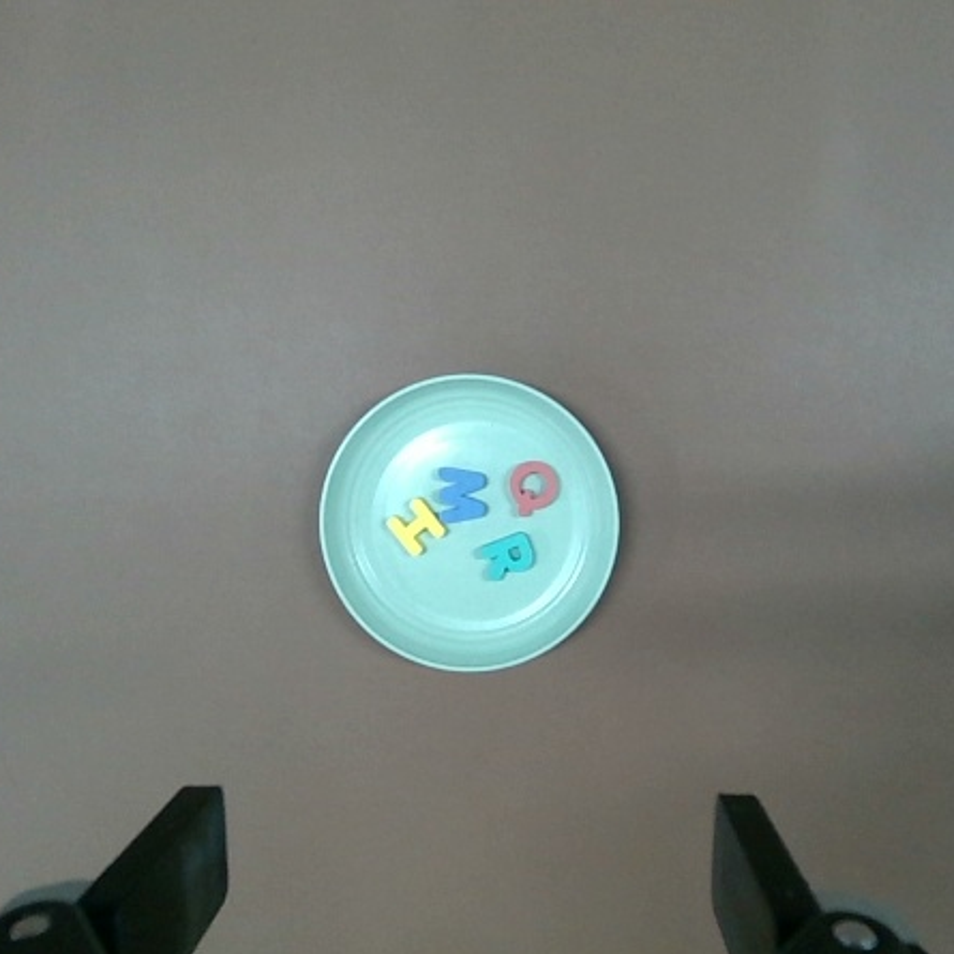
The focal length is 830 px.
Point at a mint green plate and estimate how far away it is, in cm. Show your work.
Position in the image: (500, 582)
Opposite edges: (320, 523), (618, 523)
Apparent size = 618 − 320 = 298 px
Physical size ≈ 20.0 cm
Distance from the camera = focal length × physical size ÷ apparent size = 830 × 20.0 ÷ 298 = 55.7 cm
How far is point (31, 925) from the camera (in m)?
0.104
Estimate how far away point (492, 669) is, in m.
0.590
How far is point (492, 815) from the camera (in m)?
0.603
